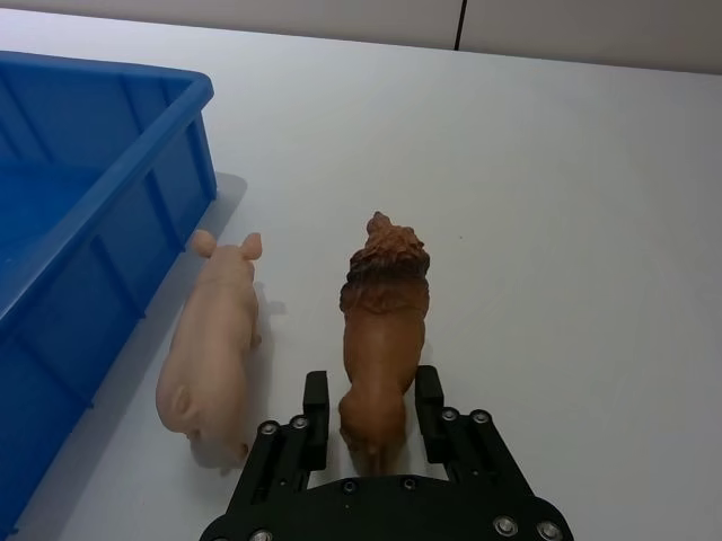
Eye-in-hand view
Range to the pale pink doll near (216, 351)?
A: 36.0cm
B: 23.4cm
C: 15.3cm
C
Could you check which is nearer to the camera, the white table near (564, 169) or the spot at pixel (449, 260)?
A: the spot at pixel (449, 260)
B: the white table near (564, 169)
A
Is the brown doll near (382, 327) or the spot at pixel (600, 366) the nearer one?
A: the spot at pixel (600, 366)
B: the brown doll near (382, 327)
B
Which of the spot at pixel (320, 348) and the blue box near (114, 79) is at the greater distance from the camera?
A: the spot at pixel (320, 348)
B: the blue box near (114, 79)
B
